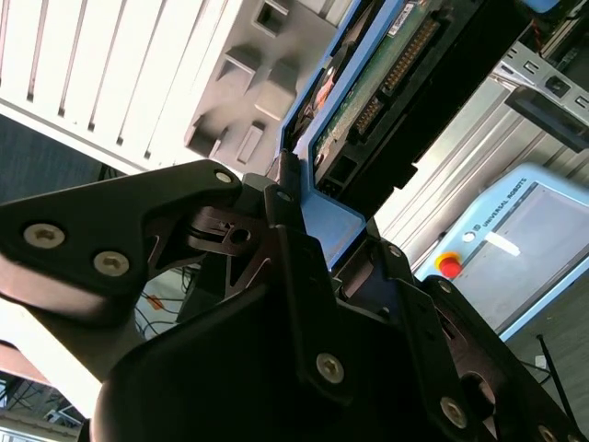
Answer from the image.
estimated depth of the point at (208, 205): 10.2 cm
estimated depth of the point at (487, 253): 52.4 cm
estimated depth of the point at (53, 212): 7.2 cm
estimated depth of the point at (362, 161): 12.5 cm
